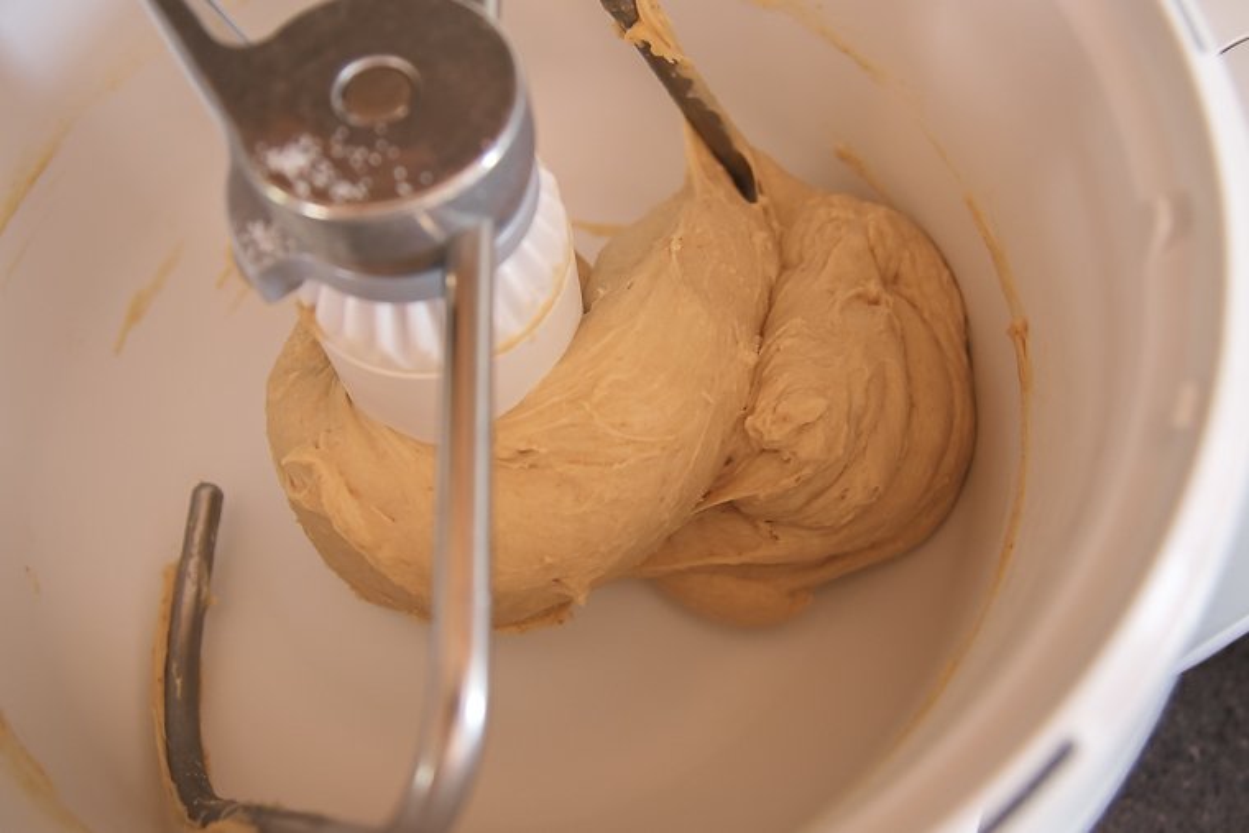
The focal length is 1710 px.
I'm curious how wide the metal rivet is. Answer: 0.7 inches
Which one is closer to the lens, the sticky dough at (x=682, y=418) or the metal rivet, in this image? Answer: The metal rivet
